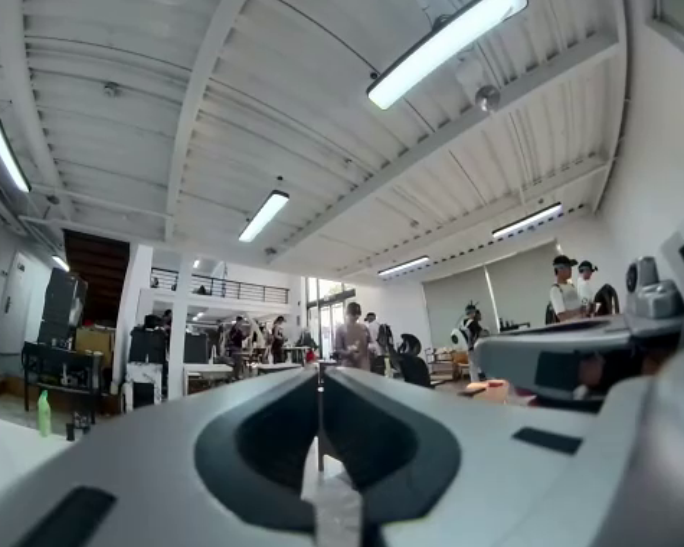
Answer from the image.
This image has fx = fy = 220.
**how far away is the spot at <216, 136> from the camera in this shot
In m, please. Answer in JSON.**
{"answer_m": 1.500}

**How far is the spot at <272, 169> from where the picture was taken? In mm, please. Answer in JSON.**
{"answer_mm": 1996}

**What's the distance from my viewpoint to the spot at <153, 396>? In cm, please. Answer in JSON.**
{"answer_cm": 189.2}

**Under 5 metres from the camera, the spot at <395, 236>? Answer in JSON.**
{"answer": true}

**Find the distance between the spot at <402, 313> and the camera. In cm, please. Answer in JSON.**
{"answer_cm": 532.8}

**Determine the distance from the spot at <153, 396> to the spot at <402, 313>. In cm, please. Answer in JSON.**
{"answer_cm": 512.1}

